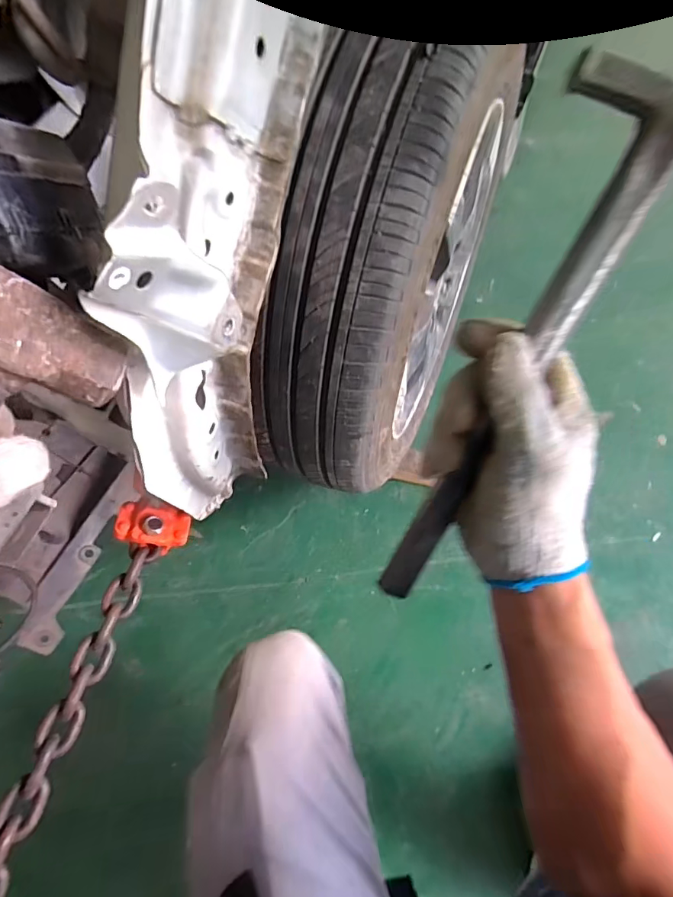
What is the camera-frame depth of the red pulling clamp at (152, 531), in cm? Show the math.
Edge pixels: (116, 516), (189, 537)
Physical size across the view ≈ 6.8 cm
Apparent size = √((189 - 116)² + (537 - 516)²) = 76 px
Focal length ≈ 470 px
Depth = focal length · physical size / apparent size = 470 · 6.8 / 76 = 42.1 cm
